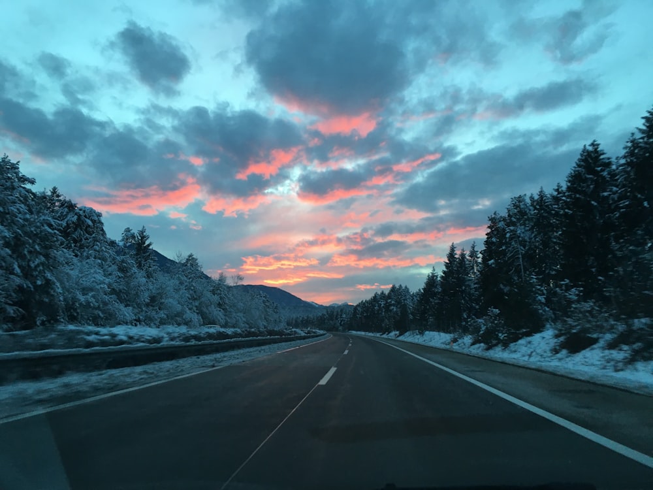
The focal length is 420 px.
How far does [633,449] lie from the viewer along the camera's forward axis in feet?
16.8

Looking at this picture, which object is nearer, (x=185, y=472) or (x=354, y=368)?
(x=185, y=472)

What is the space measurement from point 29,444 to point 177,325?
4649cm

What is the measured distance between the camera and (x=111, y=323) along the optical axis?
30.7 m

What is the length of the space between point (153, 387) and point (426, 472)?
7.77 meters

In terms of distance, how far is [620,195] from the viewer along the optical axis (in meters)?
29.6

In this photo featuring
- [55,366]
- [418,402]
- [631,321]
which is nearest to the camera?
[418,402]

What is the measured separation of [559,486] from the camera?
401 centimetres

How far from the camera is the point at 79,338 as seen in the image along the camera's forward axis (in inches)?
533

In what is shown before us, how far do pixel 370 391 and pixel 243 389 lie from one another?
297cm

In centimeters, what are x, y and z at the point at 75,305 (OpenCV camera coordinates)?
(-1560, 375, 2620)

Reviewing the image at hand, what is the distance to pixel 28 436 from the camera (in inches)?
222

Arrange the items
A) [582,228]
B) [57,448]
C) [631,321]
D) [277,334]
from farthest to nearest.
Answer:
[277,334], [582,228], [631,321], [57,448]

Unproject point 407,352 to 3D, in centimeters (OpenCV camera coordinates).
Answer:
(487, 649, 2550)

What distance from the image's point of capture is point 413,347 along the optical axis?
3256 centimetres

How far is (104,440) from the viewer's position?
18.4 feet

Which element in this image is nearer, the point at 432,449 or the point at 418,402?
the point at 432,449

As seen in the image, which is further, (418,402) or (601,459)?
(418,402)

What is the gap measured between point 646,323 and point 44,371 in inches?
696

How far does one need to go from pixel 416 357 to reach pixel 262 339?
1522 cm

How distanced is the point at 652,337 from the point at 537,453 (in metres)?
10.5

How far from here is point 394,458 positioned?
16.1 ft

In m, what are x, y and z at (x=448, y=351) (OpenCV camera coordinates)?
(7.99, 6.93, 27.55)
